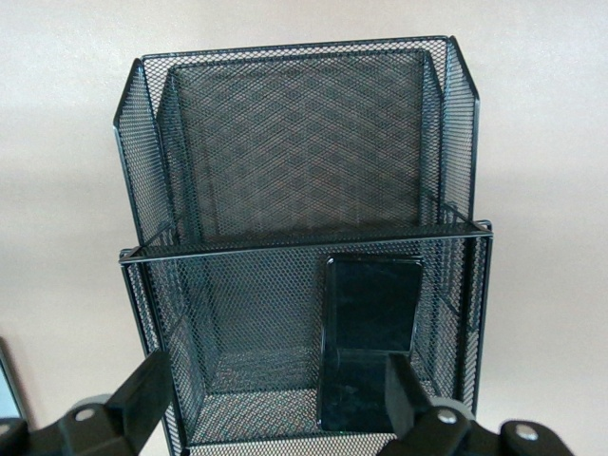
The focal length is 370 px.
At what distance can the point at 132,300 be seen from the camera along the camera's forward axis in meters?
0.260

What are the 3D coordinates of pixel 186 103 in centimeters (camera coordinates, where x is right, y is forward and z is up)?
(-11.5, 35.3, 12.2)

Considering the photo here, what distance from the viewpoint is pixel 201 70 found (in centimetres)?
34.3

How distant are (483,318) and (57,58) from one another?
1.422ft

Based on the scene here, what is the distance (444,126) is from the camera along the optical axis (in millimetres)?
301

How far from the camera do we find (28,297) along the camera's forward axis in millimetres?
415

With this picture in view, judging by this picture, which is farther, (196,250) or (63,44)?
(63,44)

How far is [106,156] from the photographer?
1.210 ft

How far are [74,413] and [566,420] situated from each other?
1.937 ft

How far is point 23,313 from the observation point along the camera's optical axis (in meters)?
0.421

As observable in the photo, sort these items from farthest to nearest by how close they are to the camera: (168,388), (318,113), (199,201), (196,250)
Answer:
(199,201) > (318,113) > (196,250) > (168,388)

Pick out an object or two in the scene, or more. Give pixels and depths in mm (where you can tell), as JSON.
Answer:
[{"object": "long black phone", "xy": [369, 328], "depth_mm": 275}, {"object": "mesh basket", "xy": [153, 171]}]

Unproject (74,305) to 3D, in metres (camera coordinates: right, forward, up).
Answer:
(-0.266, 0.419, -0.087)

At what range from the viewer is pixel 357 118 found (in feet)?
1.178

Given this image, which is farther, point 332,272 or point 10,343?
point 10,343

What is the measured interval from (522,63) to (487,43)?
0.132 ft

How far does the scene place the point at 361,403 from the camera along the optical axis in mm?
298

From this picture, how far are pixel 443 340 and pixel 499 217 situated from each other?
15.6 cm
